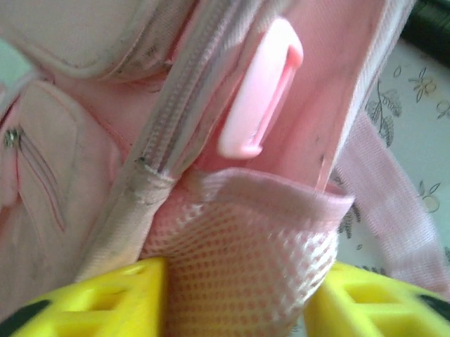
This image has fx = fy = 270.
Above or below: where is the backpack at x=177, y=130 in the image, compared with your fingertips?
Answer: The backpack at x=177, y=130 appears above the fingertips in the image.
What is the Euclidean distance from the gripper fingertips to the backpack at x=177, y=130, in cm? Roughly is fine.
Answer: The gap is 5 cm.
